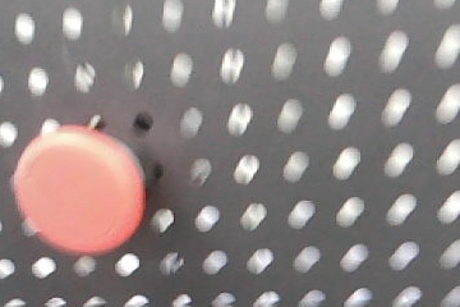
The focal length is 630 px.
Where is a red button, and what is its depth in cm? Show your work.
Pixel: (77, 179)
Edges: (60, 249), (99, 132)
Span in pixels = sqrt((99 - 60)**2 + (249 - 132)**2) = 123 px
True span ~ 3.9 cm
Depth = focal length * true span / span in pixels = 630 * 3.9 / 123 = 20.0 cm
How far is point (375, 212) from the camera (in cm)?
20.0
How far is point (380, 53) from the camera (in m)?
0.183
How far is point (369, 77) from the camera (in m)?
0.186
